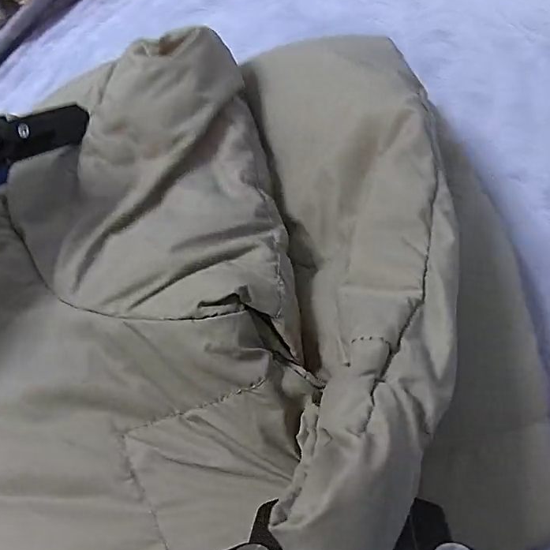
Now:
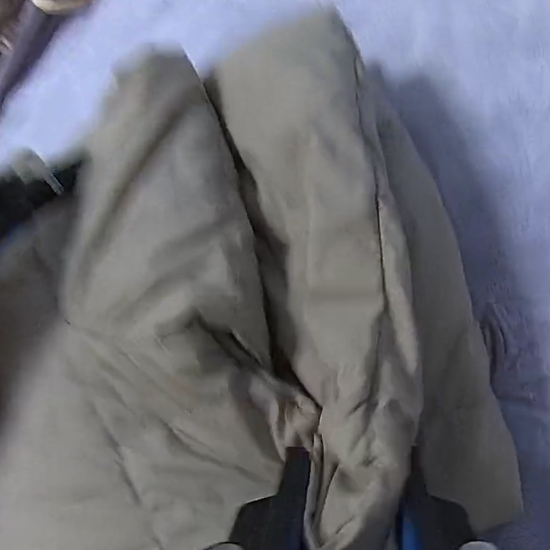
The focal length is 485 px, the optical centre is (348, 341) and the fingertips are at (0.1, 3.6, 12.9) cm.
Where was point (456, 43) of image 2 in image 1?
[534, 116]
